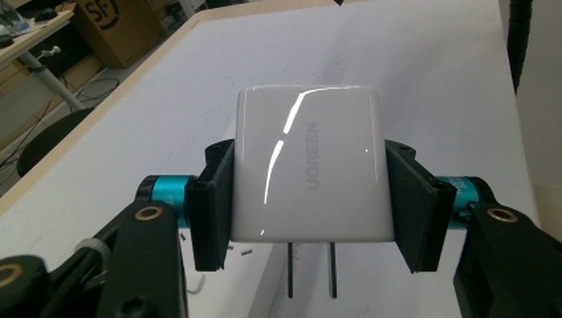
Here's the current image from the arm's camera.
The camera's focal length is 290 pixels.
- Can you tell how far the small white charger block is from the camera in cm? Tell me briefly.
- In this image, the depth of the small white charger block is roughly 8.4 cm.
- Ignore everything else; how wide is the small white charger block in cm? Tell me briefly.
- The true width of the small white charger block is 4.6 cm.
